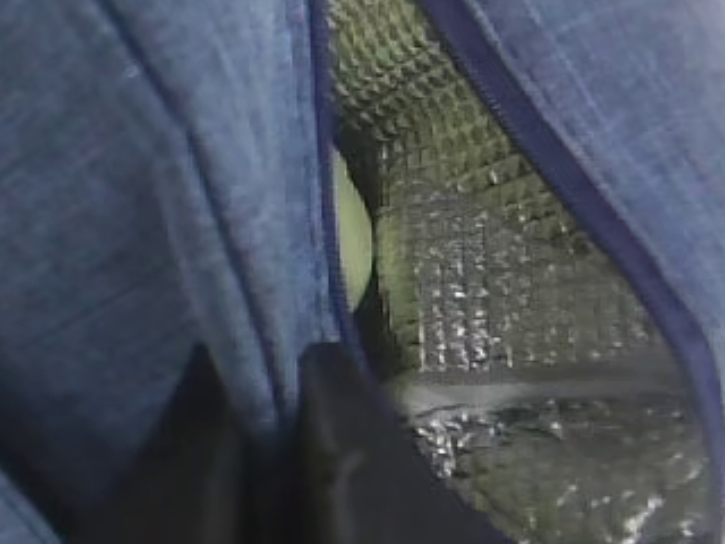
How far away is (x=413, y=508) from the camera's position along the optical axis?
0.087 m

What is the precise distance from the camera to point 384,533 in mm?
84

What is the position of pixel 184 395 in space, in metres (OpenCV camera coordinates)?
(-0.016, 0.011, 0.104)

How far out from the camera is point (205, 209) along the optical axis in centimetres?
9.4

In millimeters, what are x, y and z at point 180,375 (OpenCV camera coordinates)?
(-18, 10, 113)

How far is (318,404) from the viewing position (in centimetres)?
10.1

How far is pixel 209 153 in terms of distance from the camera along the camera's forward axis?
94 millimetres

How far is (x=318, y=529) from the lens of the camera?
0.278 ft

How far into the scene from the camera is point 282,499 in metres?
0.097

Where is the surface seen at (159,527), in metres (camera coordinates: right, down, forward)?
(-0.015, 0.019, 0.084)

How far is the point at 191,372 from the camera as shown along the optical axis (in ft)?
0.354

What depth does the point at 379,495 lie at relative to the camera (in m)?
0.089
